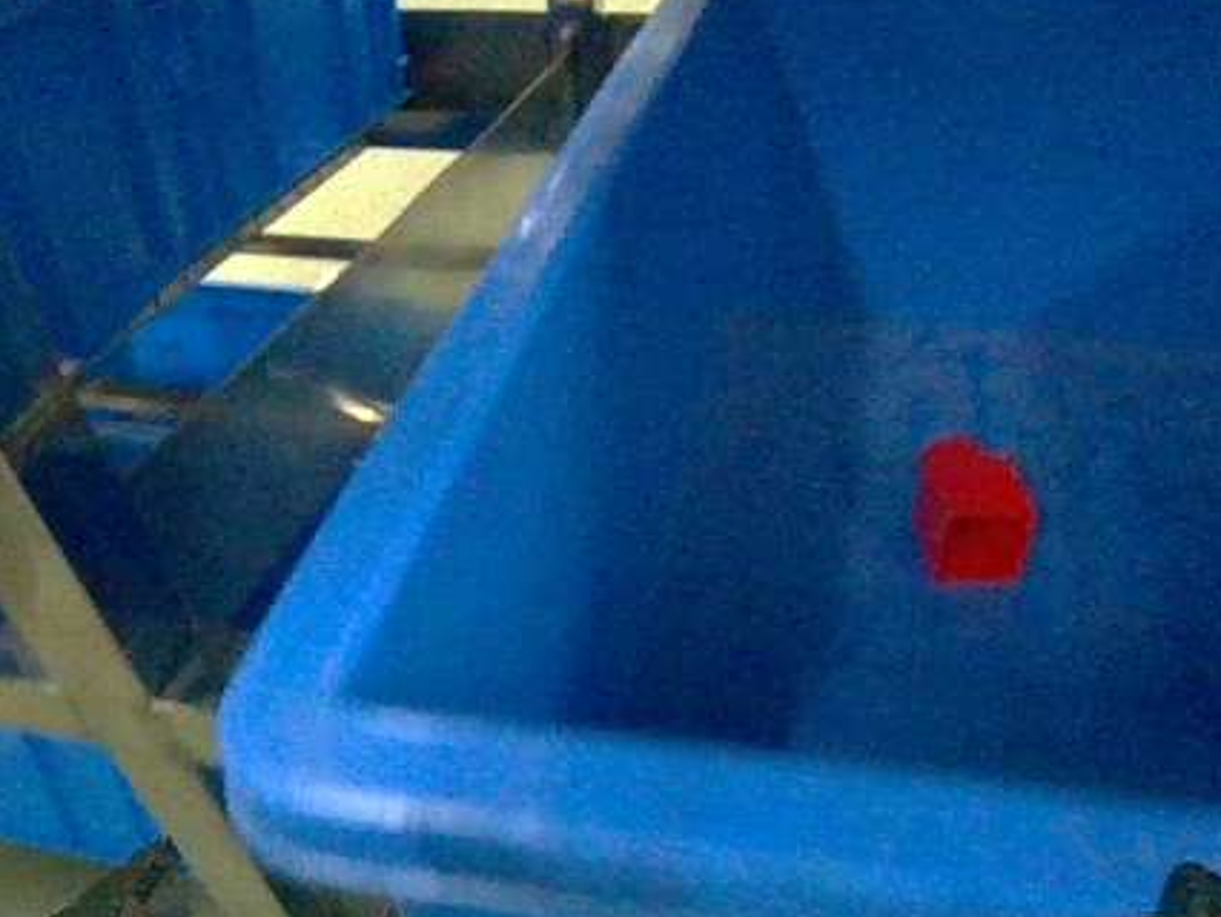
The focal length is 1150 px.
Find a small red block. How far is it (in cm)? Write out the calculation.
Pixel: (975, 511)
Opposite edges: (975, 442), (975, 583)
Size in pixels = 583 - 442 = 141 px
Physical size ≈ 5.4 cm
Distance = focal length · physical size / size in pixels = 1150 · 5.4 / 141 = 44.0 cm
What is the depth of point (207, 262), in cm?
69.8
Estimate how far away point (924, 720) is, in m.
0.38
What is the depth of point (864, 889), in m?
0.13
